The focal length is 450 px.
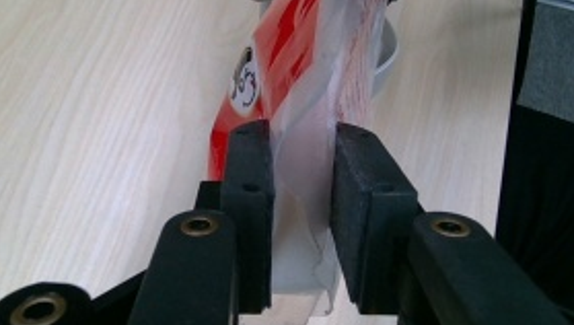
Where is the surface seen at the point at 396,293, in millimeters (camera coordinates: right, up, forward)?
(21, -25, 87)

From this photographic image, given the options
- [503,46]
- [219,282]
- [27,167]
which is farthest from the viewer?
[503,46]

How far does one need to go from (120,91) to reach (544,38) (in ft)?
3.714

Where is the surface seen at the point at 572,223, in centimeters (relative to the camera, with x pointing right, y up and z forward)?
(27.0, -5.7, 43.1)

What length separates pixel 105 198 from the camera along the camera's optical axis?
343mm

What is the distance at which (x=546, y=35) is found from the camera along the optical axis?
115.1 cm

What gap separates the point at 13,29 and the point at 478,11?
16.99 inches

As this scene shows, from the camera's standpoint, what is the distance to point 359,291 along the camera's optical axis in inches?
3.56

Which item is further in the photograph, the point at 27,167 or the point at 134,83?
the point at 134,83

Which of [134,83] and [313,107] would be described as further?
[134,83]

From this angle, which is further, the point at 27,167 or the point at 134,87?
the point at 134,87

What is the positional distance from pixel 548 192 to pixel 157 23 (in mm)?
406

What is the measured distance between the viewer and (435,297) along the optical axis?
0.068 meters

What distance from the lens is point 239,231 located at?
0.278 feet

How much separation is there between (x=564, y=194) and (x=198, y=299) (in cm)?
47.4

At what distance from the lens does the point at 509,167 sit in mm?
455

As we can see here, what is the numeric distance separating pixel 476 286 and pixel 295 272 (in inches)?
2.03

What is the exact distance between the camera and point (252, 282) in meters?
0.087

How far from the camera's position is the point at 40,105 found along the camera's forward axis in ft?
1.214

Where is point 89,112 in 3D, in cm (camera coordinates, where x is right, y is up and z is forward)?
(-16.7, 4.3, 37.0)

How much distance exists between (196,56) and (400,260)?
0.343 meters

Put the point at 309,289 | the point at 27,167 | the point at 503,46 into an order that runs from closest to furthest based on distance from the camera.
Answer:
the point at 309,289, the point at 27,167, the point at 503,46

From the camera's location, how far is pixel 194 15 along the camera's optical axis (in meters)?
0.410
